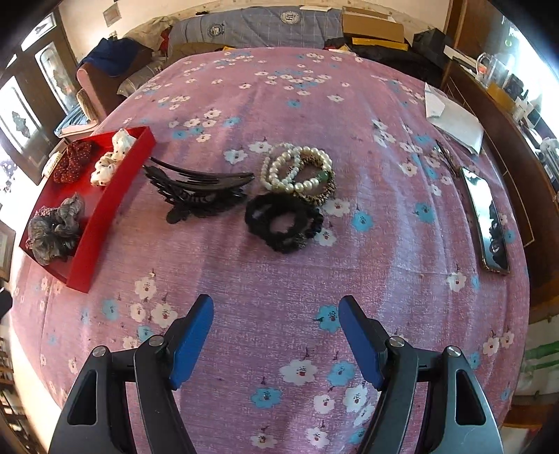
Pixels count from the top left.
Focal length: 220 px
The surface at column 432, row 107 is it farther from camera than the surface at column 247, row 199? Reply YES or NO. YES
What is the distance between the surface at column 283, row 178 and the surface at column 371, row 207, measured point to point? 9.4 cm
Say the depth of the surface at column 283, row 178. 21.4 cm
